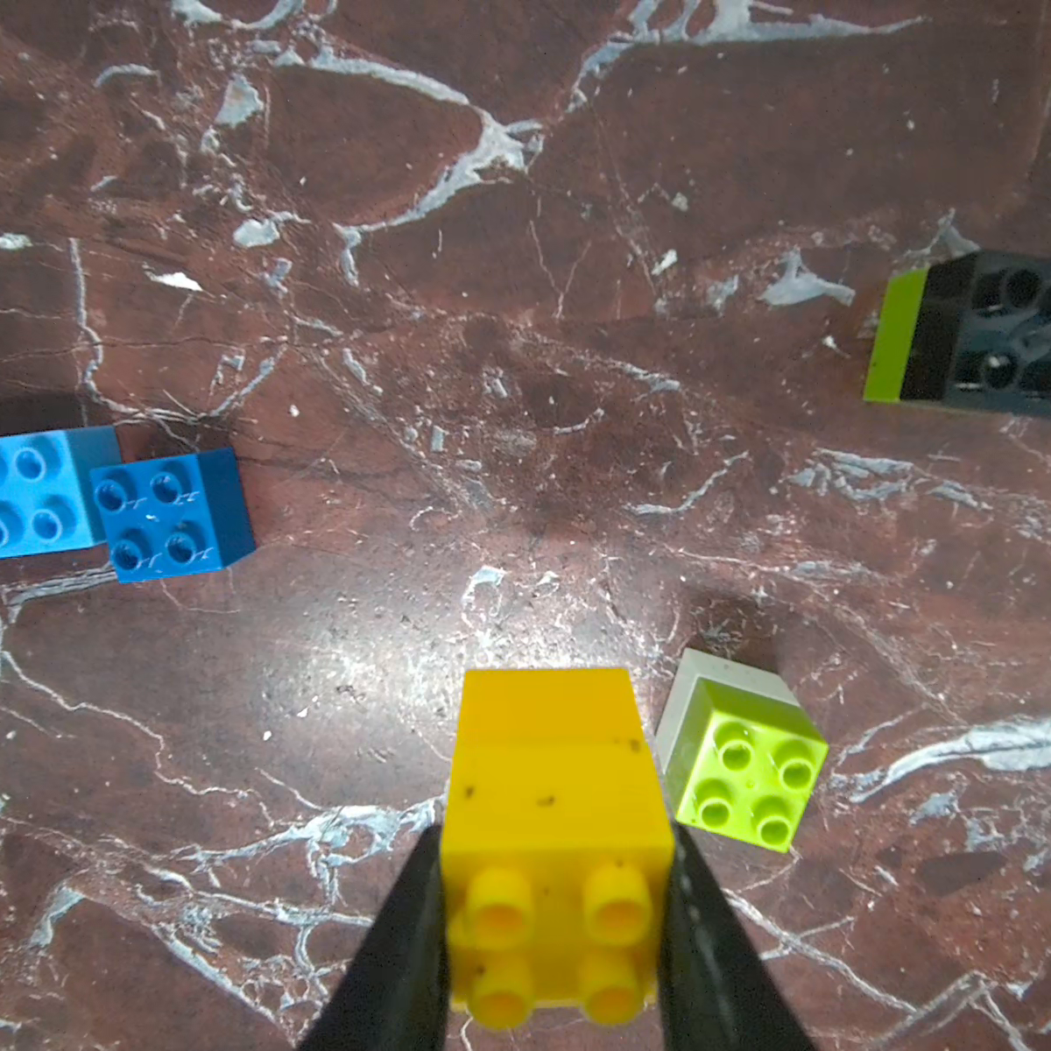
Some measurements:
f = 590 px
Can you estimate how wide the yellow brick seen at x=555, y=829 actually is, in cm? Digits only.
3.1

